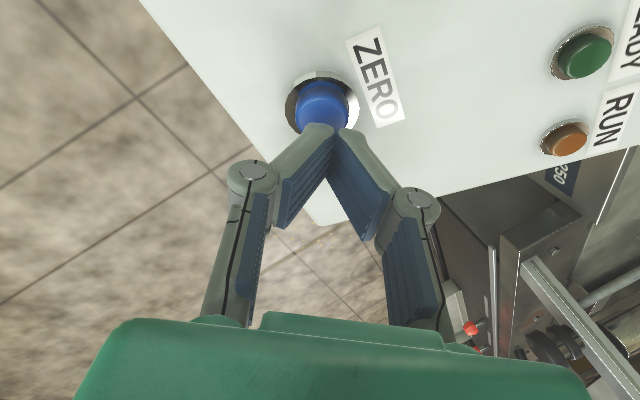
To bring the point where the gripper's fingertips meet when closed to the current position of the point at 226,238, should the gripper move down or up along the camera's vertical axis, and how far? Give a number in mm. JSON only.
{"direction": "down", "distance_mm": 26}

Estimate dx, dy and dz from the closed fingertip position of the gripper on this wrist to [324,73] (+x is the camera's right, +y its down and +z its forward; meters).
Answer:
(-0.002, -0.037, 0.004)

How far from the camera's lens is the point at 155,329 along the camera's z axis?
41 millimetres

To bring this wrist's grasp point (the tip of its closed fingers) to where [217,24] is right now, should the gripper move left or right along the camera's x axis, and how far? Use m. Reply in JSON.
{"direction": "left", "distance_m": 0.043}

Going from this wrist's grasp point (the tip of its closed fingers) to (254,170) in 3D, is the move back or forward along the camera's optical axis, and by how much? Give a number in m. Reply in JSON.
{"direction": "back", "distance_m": 0.034}

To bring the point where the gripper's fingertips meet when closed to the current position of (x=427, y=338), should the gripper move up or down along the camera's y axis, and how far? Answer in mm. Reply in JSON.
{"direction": "down", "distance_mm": 40}

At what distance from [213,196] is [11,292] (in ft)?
2.537

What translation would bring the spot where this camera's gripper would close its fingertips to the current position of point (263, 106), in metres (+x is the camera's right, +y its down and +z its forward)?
(-0.031, -0.028, 0.018)

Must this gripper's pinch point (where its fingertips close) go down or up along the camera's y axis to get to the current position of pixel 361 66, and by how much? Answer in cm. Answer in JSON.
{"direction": "up", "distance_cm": 4.0}

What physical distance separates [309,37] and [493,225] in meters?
0.521

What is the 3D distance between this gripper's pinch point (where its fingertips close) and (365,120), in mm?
38

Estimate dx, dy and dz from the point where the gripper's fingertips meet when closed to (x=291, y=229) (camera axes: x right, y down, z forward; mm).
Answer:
(-128, 144, 1216)

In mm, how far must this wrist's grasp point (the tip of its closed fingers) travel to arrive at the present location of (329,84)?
33

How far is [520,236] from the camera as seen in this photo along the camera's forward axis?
406 mm

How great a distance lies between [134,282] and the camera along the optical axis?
1237 millimetres

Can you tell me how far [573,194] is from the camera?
15.03 inches

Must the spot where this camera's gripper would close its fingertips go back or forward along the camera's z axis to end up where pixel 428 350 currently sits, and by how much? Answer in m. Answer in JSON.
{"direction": "back", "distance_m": 0.079}

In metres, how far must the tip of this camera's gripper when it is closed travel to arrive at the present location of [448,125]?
0.069

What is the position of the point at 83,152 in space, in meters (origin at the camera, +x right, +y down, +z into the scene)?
(-0.661, -0.133, 0.863)

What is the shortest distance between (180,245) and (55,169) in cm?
46.5
